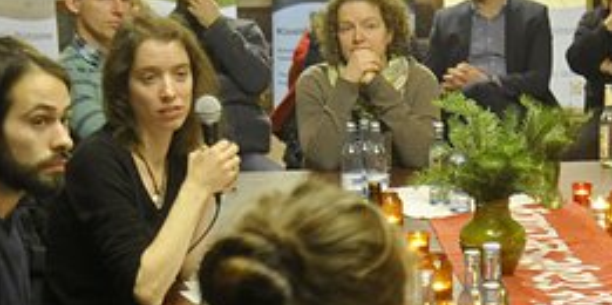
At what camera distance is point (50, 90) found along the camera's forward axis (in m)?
3.05

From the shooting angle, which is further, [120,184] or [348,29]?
[348,29]

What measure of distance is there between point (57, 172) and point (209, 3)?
2908mm

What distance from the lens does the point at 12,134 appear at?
296 centimetres

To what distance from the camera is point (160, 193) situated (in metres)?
3.52

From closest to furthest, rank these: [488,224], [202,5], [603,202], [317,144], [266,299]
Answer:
1. [266,299]
2. [488,224]
3. [603,202]
4. [317,144]
5. [202,5]

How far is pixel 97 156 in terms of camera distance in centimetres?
336

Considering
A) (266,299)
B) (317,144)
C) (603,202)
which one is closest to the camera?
(266,299)

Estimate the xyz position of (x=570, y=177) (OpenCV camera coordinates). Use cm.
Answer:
(85, 8, 452)

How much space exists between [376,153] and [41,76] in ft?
5.06

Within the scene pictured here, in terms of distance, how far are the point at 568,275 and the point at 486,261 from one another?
1.72 ft

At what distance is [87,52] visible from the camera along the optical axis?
5029mm

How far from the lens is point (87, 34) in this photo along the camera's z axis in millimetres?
5163

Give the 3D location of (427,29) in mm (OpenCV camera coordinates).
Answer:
(709, -716, 8278)

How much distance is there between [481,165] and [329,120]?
178 cm

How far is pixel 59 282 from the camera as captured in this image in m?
3.35

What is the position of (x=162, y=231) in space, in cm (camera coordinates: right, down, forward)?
(-32, 18, 321)

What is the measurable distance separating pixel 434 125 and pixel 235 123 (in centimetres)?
167

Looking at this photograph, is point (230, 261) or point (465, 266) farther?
point (465, 266)

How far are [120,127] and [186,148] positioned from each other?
0.21 metres

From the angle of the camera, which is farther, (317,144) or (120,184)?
(317,144)

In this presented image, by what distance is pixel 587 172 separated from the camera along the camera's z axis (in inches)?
181

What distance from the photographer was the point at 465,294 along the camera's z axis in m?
2.60
